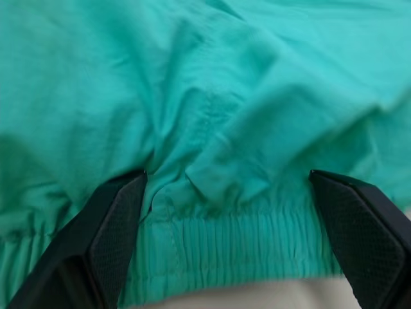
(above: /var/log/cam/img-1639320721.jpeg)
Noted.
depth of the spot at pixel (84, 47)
83 millimeters.

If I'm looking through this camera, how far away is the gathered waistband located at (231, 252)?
93 millimeters.

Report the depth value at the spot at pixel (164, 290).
84 millimeters.

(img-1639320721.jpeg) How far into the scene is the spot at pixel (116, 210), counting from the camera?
70 millimeters.

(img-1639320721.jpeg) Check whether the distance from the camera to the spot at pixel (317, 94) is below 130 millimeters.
Yes.

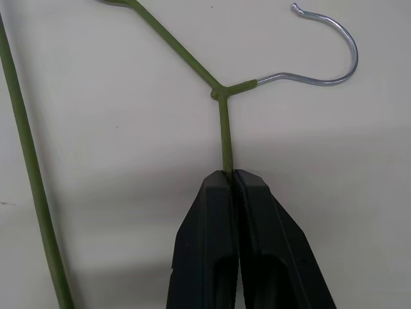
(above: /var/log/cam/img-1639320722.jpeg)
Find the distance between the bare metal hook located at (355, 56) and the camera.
118 millimeters.

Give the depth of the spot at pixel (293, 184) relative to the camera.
104 millimeters.

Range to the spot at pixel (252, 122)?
106 millimeters.

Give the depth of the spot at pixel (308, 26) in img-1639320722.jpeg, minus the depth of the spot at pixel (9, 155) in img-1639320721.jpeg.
43 millimeters.

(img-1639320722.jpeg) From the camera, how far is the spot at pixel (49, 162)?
97 millimeters.

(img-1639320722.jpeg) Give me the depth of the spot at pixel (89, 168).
98 millimeters.

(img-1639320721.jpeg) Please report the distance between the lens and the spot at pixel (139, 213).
87 millimeters.

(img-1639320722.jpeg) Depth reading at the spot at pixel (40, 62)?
103 millimeters.

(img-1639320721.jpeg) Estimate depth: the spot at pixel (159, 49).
91 millimeters.

